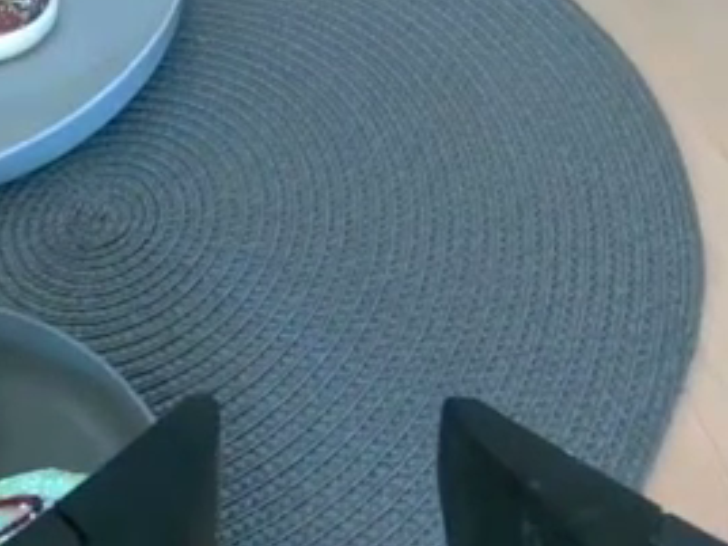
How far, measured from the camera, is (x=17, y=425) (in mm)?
241

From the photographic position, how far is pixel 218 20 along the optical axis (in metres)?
0.339

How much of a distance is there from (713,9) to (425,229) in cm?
13.8

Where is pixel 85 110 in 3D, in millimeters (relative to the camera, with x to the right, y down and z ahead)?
(-92, -54, 286)

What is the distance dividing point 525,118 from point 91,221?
0.485 ft

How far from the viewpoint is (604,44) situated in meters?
0.320

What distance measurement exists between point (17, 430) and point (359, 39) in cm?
18.4

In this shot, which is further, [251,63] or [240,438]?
[251,63]

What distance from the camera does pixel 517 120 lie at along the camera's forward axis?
30.2 centimetres

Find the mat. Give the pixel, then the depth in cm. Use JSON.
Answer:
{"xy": [422, 172], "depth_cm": 29.2}

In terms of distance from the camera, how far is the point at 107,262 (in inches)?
10.95

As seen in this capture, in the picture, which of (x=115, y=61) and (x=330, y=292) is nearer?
(x=330, y=292)

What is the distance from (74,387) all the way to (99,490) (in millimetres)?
181

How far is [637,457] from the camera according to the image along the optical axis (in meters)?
0.236

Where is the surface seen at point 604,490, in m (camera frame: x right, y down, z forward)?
(0.022, 0.020, 0.083)

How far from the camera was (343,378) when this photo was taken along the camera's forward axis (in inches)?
9.92

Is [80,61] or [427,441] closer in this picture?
[427,441]

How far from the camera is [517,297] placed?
265mm
